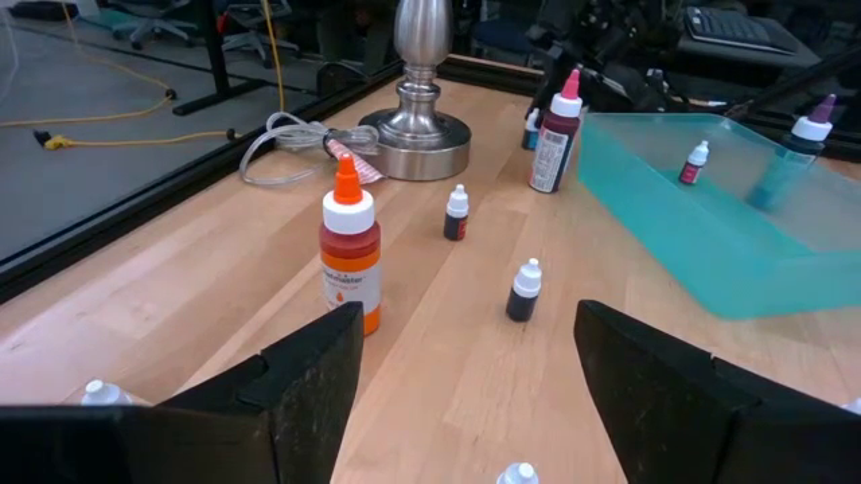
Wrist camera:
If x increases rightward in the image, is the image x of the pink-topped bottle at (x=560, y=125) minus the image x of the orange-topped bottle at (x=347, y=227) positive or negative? positive
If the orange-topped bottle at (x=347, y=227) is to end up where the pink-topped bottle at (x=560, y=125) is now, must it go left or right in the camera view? right
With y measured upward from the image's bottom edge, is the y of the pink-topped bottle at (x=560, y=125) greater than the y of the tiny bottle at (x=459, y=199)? yes
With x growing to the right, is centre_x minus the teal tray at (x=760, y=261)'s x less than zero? yes
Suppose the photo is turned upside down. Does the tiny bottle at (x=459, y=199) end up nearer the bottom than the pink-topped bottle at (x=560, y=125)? no
